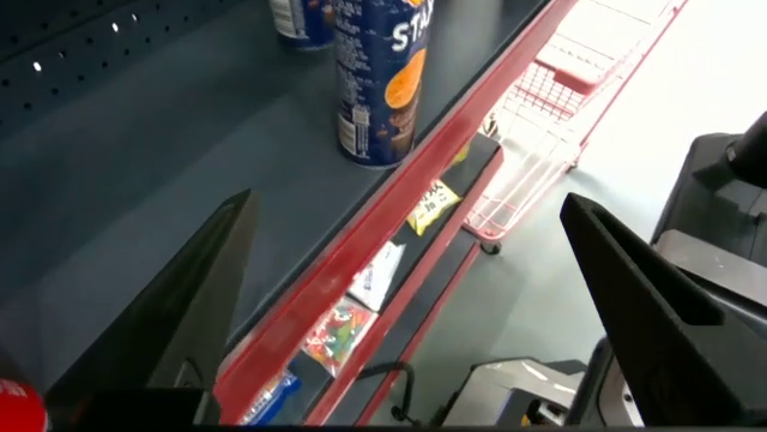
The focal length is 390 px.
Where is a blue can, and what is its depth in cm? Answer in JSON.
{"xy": [381, 25], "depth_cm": 24.1}
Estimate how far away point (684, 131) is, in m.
1.727
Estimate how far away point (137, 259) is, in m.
0.286
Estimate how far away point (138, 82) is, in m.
0.390
